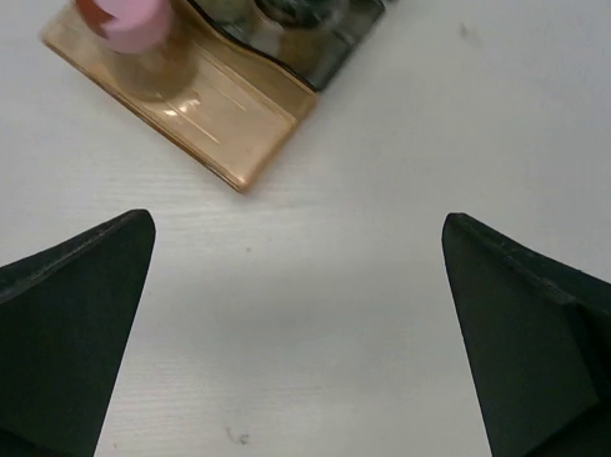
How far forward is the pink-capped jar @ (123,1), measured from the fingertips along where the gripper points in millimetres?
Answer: 150 mm
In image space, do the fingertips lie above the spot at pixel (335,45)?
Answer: no
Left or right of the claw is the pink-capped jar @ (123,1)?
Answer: left
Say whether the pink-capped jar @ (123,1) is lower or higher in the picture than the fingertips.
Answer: higher
